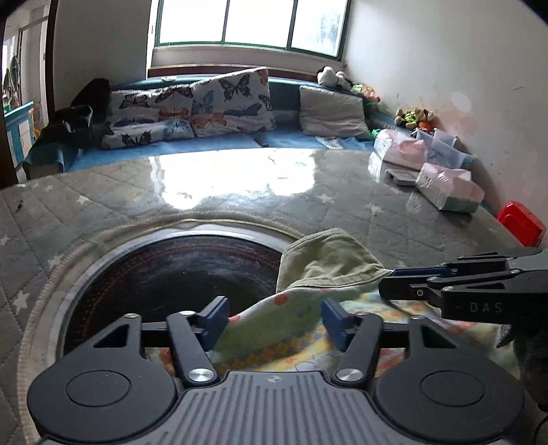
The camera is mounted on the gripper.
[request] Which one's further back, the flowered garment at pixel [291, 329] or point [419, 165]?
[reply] point [419, 165]
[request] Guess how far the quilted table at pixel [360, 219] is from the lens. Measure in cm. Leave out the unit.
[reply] 30.6
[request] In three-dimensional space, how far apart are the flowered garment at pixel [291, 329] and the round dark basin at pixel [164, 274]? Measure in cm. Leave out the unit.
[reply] 11.8
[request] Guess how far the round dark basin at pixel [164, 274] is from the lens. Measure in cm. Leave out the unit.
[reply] 20.4
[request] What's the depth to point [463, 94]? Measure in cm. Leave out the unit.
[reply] 125.7
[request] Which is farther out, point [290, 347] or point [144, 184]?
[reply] point [144, 184]
